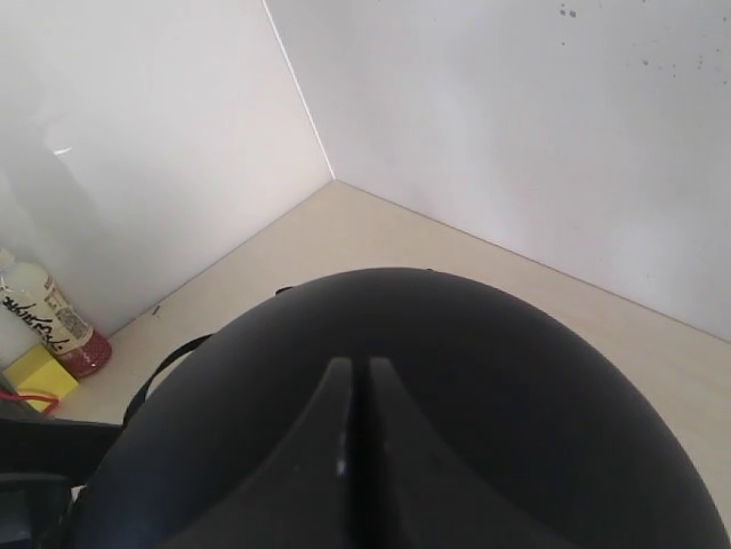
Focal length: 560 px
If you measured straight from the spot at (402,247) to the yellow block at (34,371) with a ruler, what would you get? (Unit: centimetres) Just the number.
56.5
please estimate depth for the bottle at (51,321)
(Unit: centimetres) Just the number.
81.6
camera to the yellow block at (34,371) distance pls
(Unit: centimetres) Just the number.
82.2
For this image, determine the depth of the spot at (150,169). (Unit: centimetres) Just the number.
84.7
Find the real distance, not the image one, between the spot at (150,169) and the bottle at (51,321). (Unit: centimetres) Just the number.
25.9
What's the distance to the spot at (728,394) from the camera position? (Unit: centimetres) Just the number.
53.1
